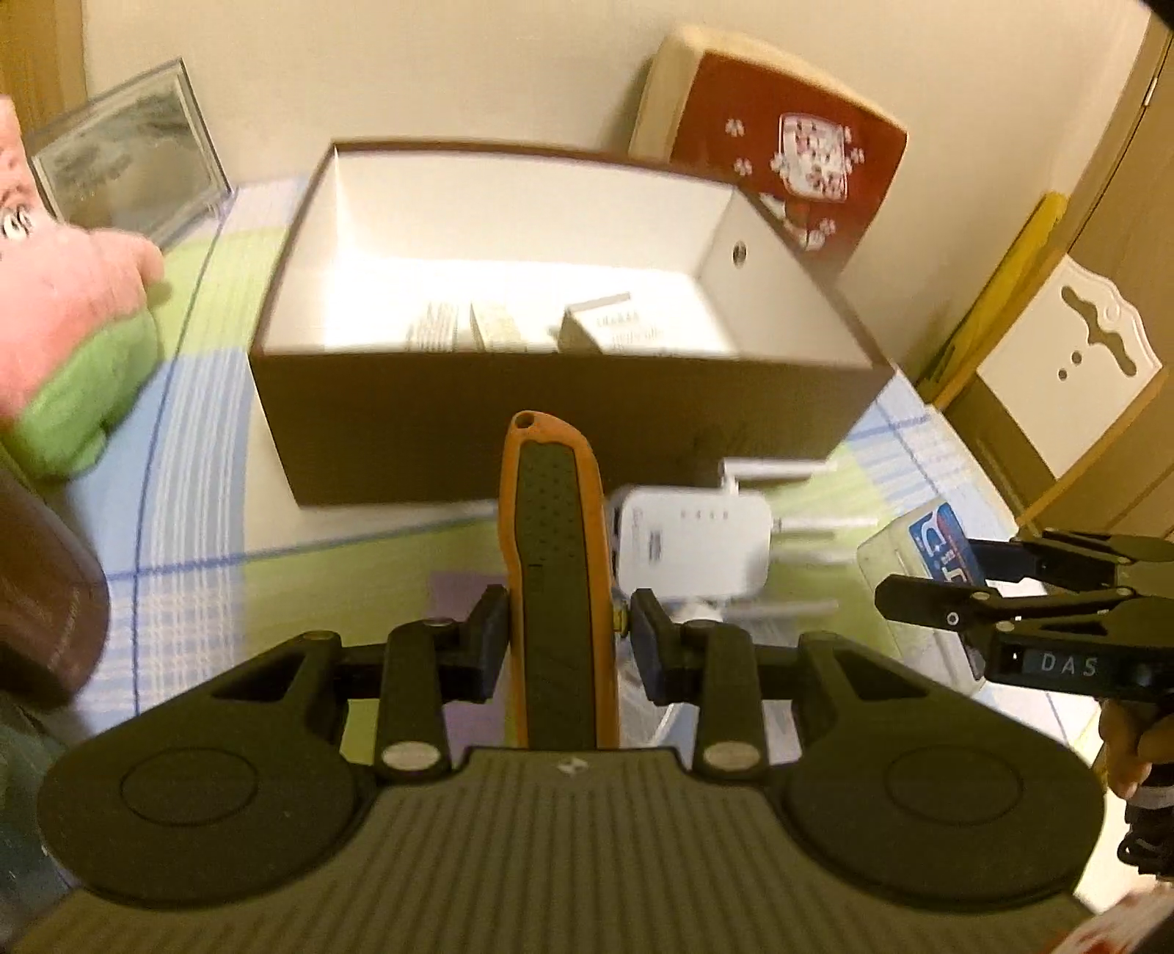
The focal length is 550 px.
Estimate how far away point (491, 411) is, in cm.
24.6
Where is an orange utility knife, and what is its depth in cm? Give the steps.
Location: (558, 580)
Edge pixels: (507, 582), (611, 578)
Span in pixels = √((611 - 507)² + (582 - 578)²) = 104 px
Actual span ≈ 2.9 cm
Depth = focal length · actual span / span in pixels = 550 · 2.9 / 104 = 15.3 cm
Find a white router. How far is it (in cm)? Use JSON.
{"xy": [690, 547], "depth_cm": 27.2}
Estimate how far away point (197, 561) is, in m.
0.249
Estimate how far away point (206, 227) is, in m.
0.422
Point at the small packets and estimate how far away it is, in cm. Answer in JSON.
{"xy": [508, 329], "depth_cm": 33.9}
